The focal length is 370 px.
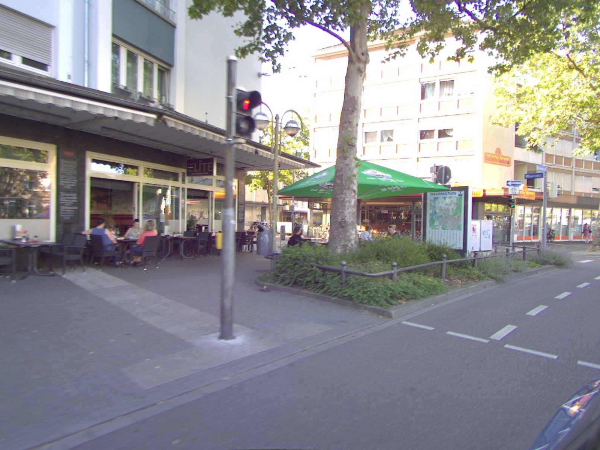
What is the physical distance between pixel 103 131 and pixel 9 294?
522cm

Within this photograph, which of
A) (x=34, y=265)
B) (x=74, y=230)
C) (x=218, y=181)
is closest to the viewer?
(x=34, y=265)

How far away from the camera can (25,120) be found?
823 centimetres

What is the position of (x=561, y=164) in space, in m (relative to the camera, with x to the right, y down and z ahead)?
(21.84, -4.89, 32.68)

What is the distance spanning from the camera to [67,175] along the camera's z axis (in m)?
9.14

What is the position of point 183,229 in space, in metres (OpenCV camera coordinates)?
(-4.86, 0.17, 15.23)

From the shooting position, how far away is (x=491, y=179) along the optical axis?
27.0 m

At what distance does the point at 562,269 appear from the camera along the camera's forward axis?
465 inches

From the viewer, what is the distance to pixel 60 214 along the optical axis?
9021 mm

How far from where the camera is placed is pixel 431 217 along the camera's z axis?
12187 millimetres

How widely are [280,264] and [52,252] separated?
529 cm

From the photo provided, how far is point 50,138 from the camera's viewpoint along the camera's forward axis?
28.5 ft

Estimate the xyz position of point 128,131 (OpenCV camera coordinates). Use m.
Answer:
(-4.71, -2.47, 9.92)

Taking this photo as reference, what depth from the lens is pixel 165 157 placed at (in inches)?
489

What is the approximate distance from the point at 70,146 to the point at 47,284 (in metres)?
3.84

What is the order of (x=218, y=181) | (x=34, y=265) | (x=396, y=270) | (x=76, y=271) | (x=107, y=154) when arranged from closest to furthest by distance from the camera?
(x=396, y=270) → (x=34, y=265) → (x=76, y=271) → (x=107, y=154) → (x=218, y=181)

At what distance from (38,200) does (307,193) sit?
8.27 metres

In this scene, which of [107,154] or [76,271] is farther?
[107,154]

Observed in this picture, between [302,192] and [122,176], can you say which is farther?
[302,192]

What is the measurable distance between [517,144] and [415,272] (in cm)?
2671

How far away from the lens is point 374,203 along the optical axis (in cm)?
3355

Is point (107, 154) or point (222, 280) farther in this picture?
point (107, 154)

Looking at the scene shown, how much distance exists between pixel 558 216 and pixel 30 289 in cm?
3776
